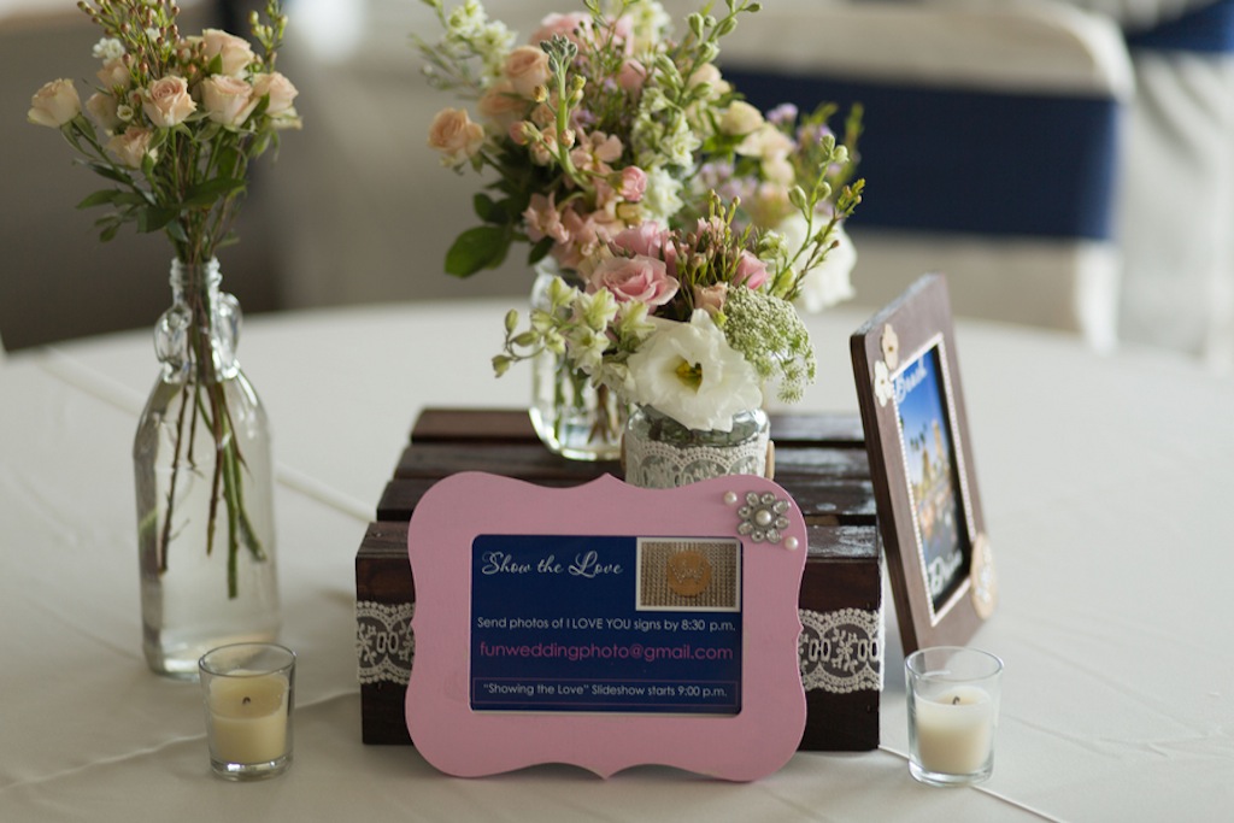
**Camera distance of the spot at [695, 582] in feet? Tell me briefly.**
3.9 feet, roughly.

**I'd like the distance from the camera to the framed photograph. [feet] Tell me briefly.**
Maybe 4.3 feet.

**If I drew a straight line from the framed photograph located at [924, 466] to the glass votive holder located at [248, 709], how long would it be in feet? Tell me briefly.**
1.3 feet or so.

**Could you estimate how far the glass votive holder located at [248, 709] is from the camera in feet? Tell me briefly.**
I'd say 3.9 feet.

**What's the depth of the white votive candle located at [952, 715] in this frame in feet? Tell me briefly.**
It's roughly 3.8 feet from the lens.

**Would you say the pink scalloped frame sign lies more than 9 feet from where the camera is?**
No

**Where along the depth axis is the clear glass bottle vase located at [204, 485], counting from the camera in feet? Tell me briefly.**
Depth: 4.2 feet.

